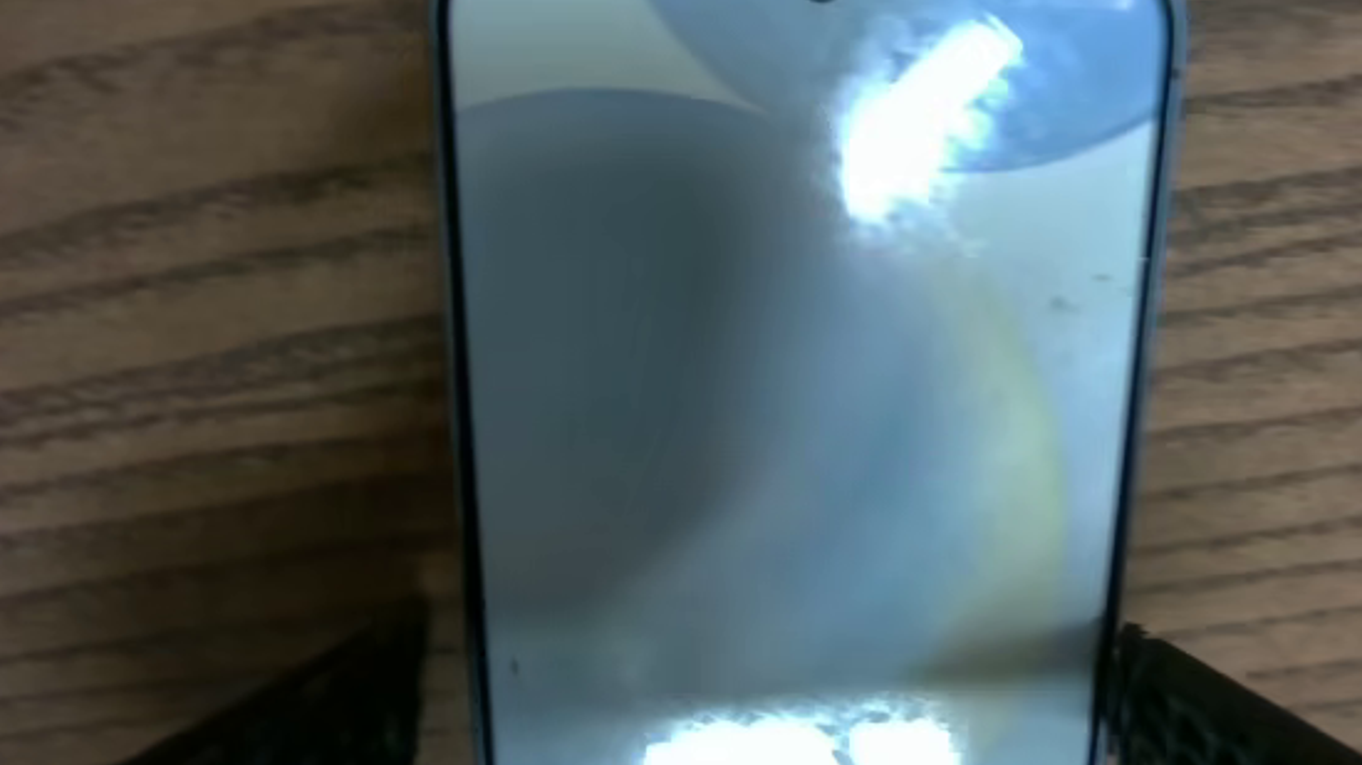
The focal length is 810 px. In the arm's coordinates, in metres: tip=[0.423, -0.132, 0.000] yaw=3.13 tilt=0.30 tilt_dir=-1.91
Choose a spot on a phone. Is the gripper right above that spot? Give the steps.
Phone: pixel (796, 436)
Spot straight below the gripper: (764, 672)
Gap right in the picture ≈ 0.003 m
Gap up in the picture ≈ 0.029 m
Picture right, in the arm's axes = (cos(yaw), sin(yaw)) = (cos(3.13), sin(3.13)) = (-1.000, 0.012)
Picture up, in the arm's axes = (-sin(yaw), cos(yaw)) = (-0.012, -1.000)
Move = gap right × picture right + gap up × picture up = 0.003 × (-1.000, 0.012) + 0.029 × (-0.012, -1.000) = (-0.003, -0.029) m
Target = tip + move = (0.423, -0.132) + (-0.003, -0.029) = (0.420, -0.161) m
Length of the move = √((-0.003)² + (-0.029)²) = 0.029 m
Lined up (within 0.02 m)? 0.029 ≥ 0.02, so no
